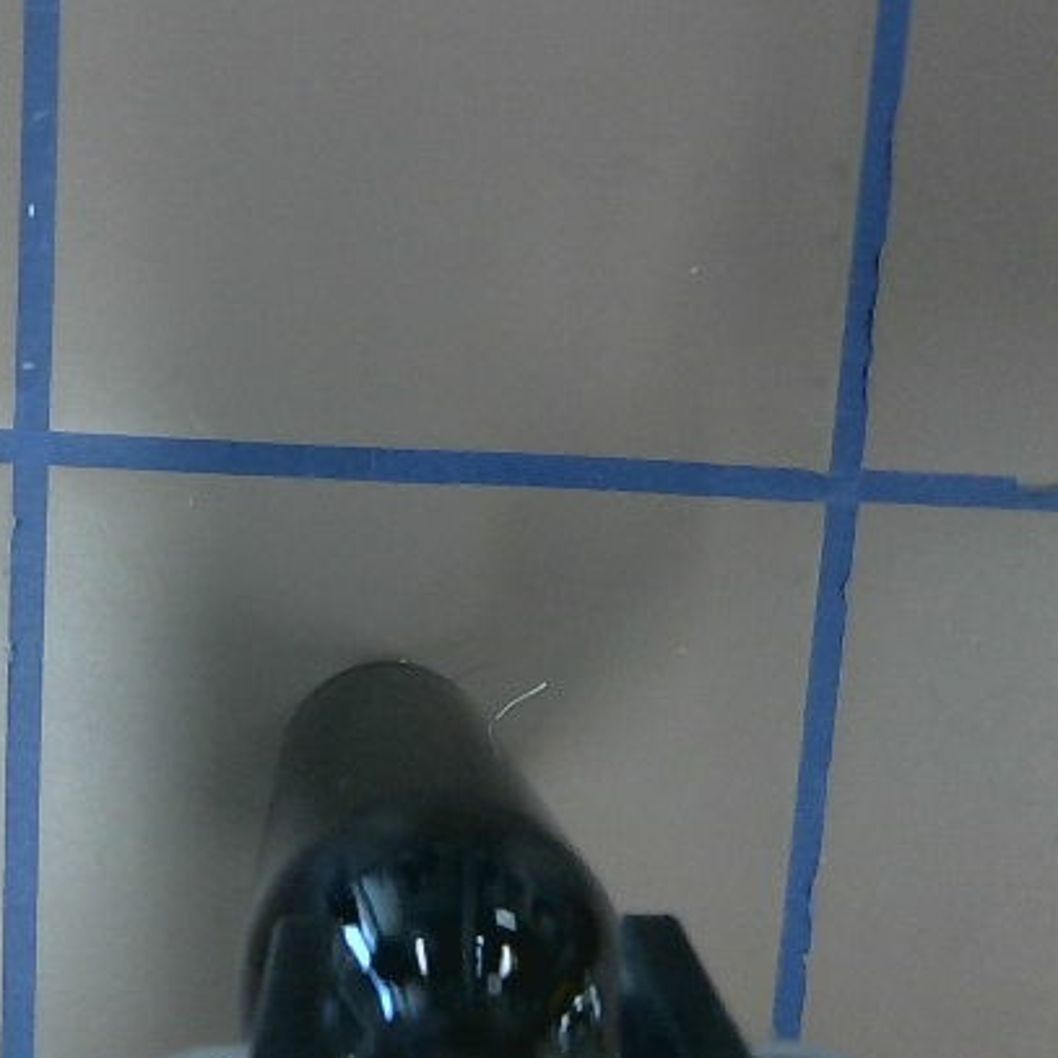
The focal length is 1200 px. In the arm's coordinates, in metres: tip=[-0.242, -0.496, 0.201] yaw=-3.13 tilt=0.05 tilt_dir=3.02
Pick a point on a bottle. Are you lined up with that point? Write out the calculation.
Bottle: pixel (417, 895)
Going straight down, the gripper lands at: (451, 899)
Error right in the image ≈ -0.005 m
Error up in the image ≈ 0.000 m
Image right, in the arm's axes = (cos(yaw), sin(yaw)) = (cos(-3.13), sin(-3.13)) = (-1.000, -0.012)
Image up, in the arm's axes = (-sin(yaw), cos(yaw)) = (0.012, -1.000)
Move = error right × image right + error up × image up = -0.005 × (-1.000, -0.012) + 0.000 × (0.012, -1.000) = (0.005, 0.000) m
Target = tip + move = (-0.242, -0.496) + (0.005, 0.000) = (-0.237, -0.496) m
Distance to move = √(0.005² + 0.000²) = 0.005 m
Lined up (within 0.02 m)? 0.005 < 0.02, so yes
